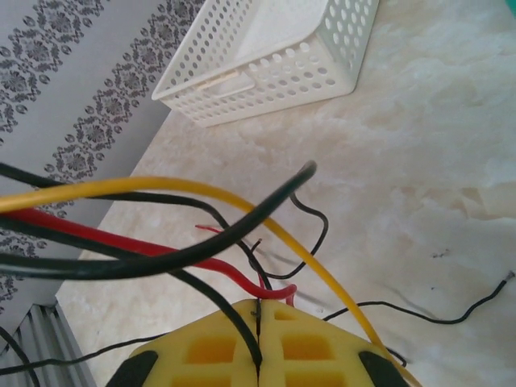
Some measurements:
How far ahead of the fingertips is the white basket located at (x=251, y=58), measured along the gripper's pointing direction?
237 millimetres ahead.

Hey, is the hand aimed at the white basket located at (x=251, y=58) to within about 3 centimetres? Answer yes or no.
No.

